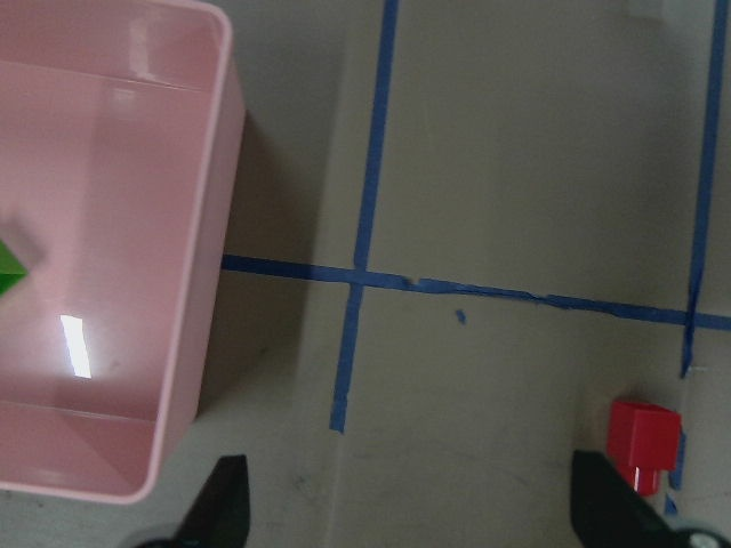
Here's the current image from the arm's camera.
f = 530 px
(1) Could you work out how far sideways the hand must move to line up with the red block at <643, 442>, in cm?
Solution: 16.3 centimeters to the right
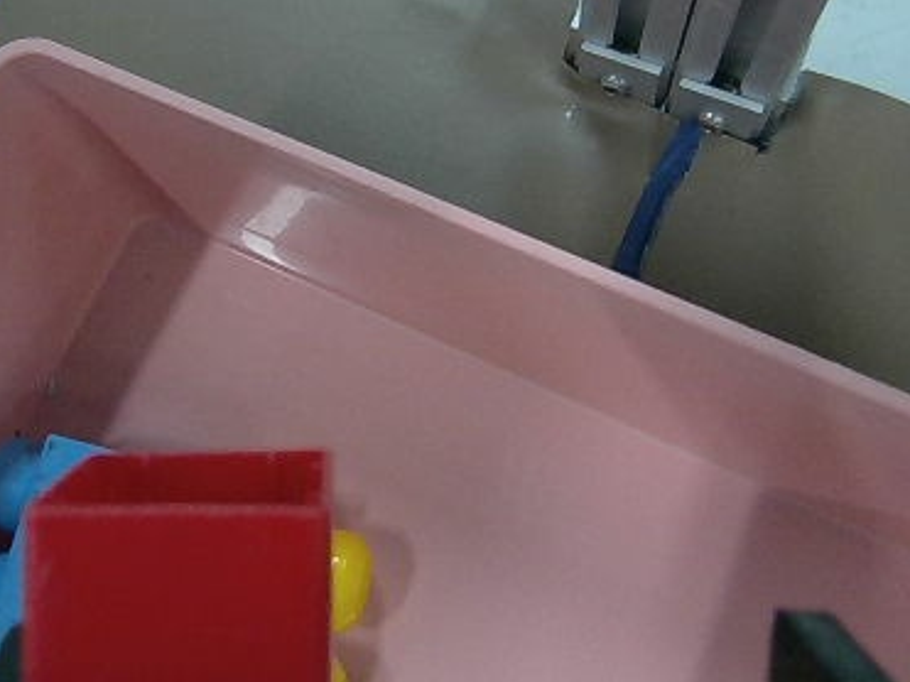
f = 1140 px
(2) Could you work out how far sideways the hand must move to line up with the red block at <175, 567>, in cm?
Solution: 2.8 centimeters to the left
